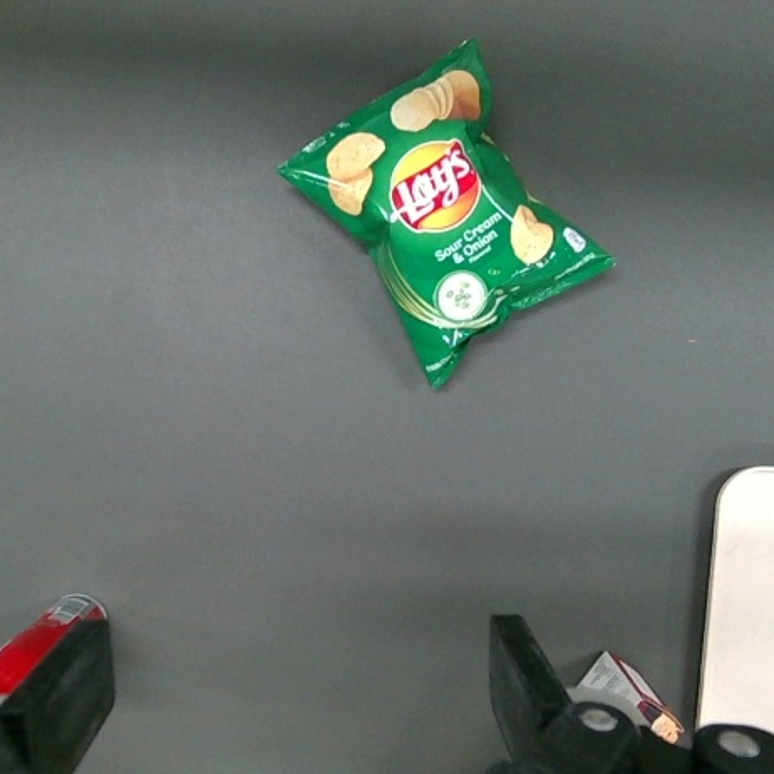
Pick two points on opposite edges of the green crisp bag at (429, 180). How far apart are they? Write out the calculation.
Actual size ≈ 18.0 cm
Edge pixels: (374, 102), (519, 309)
Size in the image = √((519 − 374)² + (309 − 102)²) = 253 px
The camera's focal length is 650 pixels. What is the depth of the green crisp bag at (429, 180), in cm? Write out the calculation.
Distance = focal length × actual size ÷ size in the image = 650 × 18.0 ÷ 253 = 46.2 cm
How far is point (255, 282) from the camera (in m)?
0.53
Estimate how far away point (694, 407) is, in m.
0.54
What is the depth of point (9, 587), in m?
0.56
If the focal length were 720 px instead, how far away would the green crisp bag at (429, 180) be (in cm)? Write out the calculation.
Distance = focal length × actual size ÷ size in the image = 720 × 18.0 ÷ 253 = 51.2 cm
